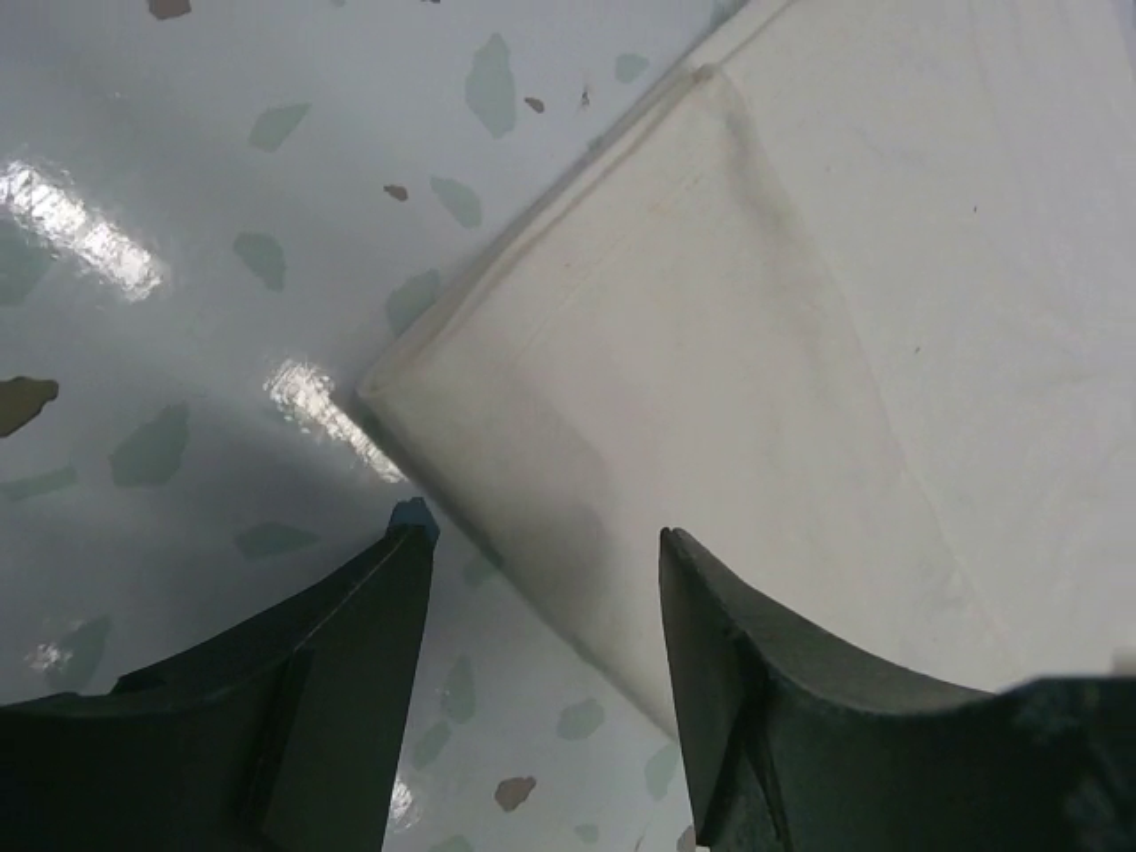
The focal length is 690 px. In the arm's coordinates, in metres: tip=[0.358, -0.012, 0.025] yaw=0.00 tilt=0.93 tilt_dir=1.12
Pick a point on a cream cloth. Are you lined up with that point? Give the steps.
Cream cloth: at (813, 329)
Going straight down, the gripper lands at: (506, 533)
Offset right in the image ≈ 0.107 m
Offset up in the image ≈ 0.054 m
Image right, in the arm's axes = (cos(yaw), sin(yaw)) = (cos(0.00), sin(0.00)) = (1.000, 0.000)
Image up, in the arm's axes = (-sin(yaw), cos(yaw)) = (0.000, 1.000)
Move = offset right × image right + offset up × image up = 0.107 × (1.000, 0.000) + 0.054 × (0.000, 1.000) = (0.107, 0.054) m
Goal = tip + move = (0.358, -0.012) + (0.107, 0.054) = (0.465, 0.042) m
Length of the move = √(0.107² + 0.054²) = 0.120 m
Lined up (within 0.02 m)? 0.120 ≥ 0.02, so no
